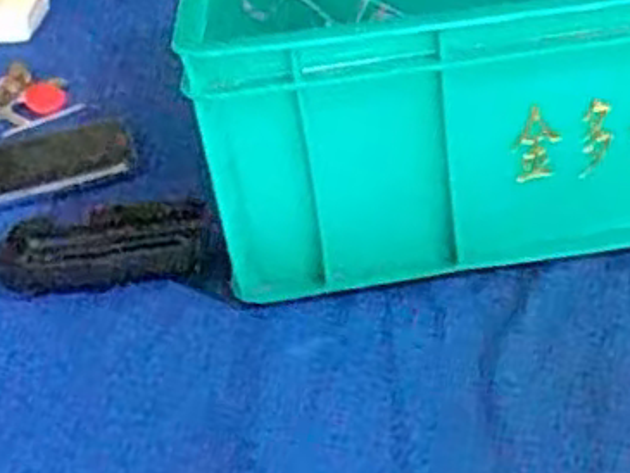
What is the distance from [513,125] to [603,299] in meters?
0.107

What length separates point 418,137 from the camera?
1.676ft

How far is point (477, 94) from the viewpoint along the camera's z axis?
1.622 feet

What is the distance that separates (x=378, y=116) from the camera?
504 millimetres

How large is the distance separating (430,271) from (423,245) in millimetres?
15

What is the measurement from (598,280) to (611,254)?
0.016 metres

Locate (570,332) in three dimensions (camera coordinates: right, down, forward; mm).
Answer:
(134, 51, 545)

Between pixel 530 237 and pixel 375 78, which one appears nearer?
pixel 375 78

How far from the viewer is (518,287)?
54.6 cm

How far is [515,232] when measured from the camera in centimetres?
53.7

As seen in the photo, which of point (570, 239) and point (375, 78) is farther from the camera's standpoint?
point (570, 239)

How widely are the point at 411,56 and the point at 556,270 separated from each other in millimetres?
144

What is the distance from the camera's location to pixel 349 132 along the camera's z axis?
0.508m

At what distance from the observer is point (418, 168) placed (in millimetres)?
521

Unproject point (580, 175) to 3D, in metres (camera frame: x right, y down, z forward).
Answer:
(0.135, -0.031, 0.525)

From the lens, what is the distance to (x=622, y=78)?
1.617ft

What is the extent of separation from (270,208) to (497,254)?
120 millimetres

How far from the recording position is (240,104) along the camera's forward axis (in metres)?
0.495

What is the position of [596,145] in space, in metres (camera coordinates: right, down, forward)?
(0.141, -0.045, 0.516)

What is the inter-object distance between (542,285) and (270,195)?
5.87 inches
